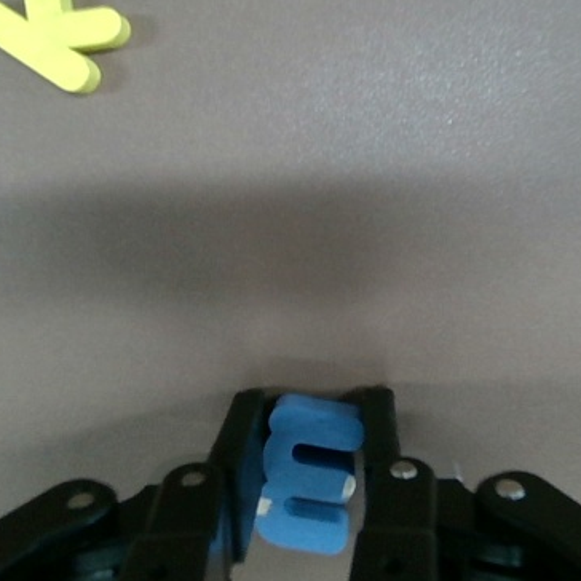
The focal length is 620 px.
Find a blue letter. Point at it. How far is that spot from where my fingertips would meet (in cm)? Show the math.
Where the fingertips would meet: pixel (312, 428), depth ≈ 16.4 cm
Blue letter: pixel (307, 471), depth ≈ 14.8 cm
Ahead = object depth − fingertip depth = 14.8 − 16.4 = -1.6 cm
Right of the fingertips ≈ 0.0 cm
Down from the fingertips ≈ 0.5 cm
Distance = √(ahead² + right² + down²) = √((-1.6)² + 0.0² + 0.5²) = 1.7 cm
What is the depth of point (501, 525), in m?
0.103
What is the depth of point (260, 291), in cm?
15.3
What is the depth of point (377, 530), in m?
0.094
